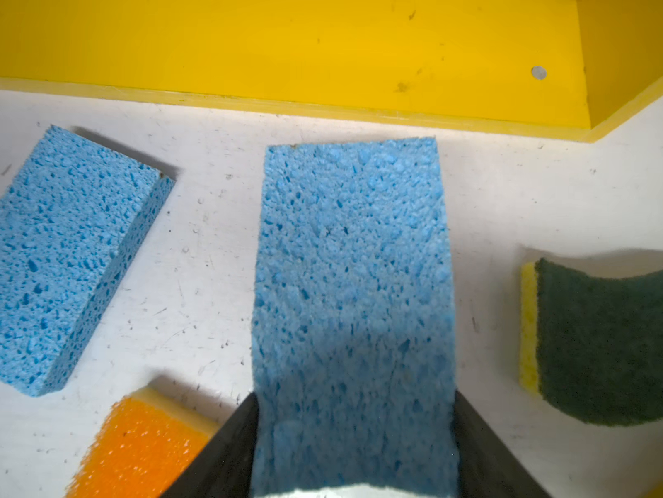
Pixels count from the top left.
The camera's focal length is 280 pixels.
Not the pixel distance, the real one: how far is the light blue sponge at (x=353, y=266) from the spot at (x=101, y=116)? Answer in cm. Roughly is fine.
~20cm
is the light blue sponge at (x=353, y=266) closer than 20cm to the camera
Yes
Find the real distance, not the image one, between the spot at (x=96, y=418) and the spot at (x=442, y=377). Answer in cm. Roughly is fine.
~18cm
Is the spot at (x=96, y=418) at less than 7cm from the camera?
No
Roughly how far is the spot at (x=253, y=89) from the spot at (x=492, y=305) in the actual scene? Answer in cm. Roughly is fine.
~19cm
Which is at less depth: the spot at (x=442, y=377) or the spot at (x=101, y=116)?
The spot at (x=442, y=377)
